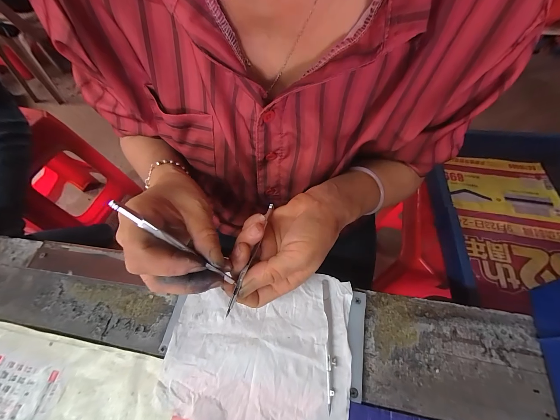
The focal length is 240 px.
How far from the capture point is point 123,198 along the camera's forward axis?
1.080 metres

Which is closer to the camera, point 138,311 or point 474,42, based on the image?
point 474,42

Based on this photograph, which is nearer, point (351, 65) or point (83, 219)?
point (351, 65)

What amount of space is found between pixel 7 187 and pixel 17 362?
55.5 cm

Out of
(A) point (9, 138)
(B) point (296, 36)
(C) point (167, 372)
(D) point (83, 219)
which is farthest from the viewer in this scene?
(D) point (83, 219)

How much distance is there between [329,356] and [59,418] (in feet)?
0.834

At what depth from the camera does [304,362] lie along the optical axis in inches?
8.66

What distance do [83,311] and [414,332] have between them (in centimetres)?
35.7

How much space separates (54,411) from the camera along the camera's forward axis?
0.719 feet

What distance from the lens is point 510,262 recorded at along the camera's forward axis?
1.415ft

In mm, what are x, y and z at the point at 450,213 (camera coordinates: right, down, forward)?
(298, 7, 411)

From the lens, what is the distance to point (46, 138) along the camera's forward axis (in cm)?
73.2

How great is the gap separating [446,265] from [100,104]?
0.576 m

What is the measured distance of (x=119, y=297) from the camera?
0.271m

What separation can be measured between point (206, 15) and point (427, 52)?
16.4cm

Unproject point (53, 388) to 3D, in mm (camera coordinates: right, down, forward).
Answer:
(-221, 174, 229)

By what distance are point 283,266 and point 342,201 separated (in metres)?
0.091

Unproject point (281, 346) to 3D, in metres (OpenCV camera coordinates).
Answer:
(0.002, 0.131, 0.226)

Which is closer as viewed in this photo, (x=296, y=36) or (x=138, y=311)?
(x=296, y=36)

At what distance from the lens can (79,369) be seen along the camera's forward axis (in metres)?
0.235

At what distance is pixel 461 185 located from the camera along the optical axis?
53.0 cm

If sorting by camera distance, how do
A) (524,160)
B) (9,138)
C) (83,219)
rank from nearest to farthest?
(524,160), (9,138), (83,219)

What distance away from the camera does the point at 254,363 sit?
221 millimetres
